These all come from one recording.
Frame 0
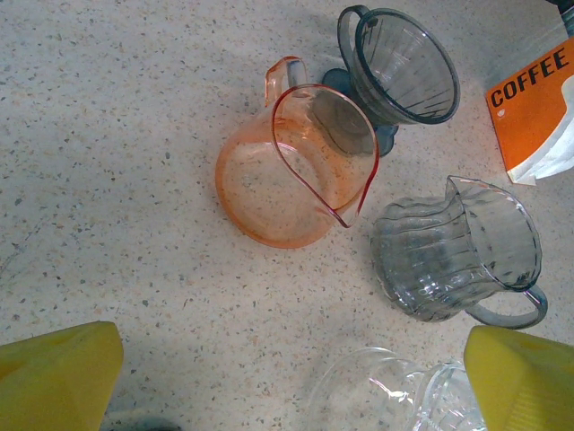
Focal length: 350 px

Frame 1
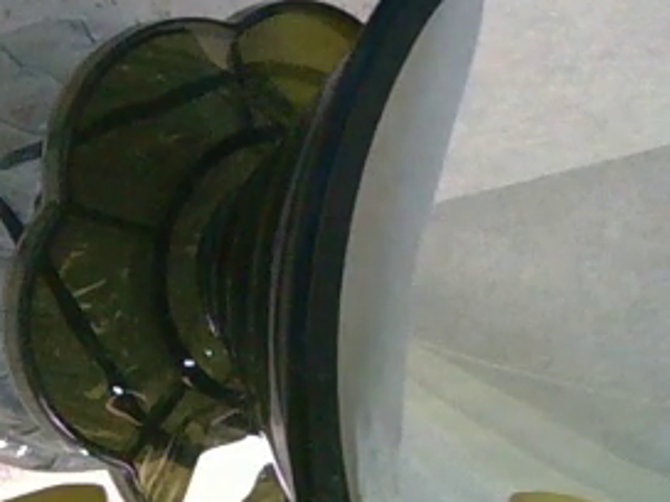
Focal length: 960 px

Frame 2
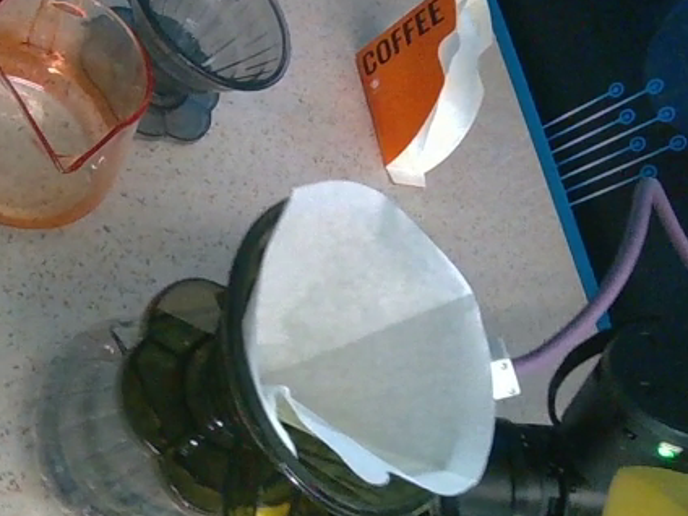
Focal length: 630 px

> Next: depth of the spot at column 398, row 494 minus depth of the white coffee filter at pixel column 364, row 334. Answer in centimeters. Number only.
-5.1
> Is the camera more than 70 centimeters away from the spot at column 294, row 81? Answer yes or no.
No.
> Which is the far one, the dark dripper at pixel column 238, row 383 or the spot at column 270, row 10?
spot at column 270, row 10
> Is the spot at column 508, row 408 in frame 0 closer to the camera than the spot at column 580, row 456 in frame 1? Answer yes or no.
Yes.
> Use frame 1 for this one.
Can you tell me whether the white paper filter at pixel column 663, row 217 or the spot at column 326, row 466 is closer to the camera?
spot at column 326, row 466
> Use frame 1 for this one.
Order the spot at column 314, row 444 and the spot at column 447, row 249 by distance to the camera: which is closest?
spot at column 314, row 444
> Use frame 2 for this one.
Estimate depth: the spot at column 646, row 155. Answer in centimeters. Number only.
77.1
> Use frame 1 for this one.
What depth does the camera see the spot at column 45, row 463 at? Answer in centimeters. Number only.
24.5
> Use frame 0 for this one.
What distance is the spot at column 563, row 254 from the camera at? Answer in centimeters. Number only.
42.9
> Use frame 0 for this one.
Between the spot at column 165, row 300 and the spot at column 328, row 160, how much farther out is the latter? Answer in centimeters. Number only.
7.7
